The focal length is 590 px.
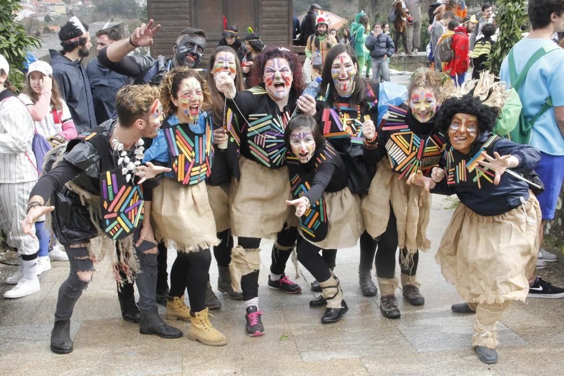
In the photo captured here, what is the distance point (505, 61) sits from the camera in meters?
4.07

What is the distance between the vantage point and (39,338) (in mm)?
3650

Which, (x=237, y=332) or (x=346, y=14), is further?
(x=346, y=14)

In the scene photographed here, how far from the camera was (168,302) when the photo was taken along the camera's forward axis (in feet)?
12.9

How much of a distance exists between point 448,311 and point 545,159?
3.90ft

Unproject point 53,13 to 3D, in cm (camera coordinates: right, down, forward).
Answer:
(-959, -731, 2461)

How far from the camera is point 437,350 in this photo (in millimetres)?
3436

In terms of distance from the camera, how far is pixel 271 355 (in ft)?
11.2

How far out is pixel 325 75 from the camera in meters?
3.82

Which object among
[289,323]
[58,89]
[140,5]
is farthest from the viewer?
[140,5]

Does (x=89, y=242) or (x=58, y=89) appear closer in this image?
(x=89, y=242)

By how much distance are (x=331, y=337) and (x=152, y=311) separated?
112 cm

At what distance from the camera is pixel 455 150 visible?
11.2ft

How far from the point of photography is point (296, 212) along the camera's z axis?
3273 mm

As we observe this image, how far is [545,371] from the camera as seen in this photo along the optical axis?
315 cm

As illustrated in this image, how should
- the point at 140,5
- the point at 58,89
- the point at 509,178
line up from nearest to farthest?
the point at 509,178
the point at 58,89
the point at 140,5

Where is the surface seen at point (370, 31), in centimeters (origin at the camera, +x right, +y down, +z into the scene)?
(224, -398, 1491)

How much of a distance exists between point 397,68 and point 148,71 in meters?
13.6

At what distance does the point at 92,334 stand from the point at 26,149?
1.41 metres

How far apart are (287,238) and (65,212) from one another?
1543 millimetres

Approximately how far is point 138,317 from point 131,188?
3.37 feet

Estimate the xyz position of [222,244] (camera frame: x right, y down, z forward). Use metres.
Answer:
(-0.43, 0.41, 4.22)
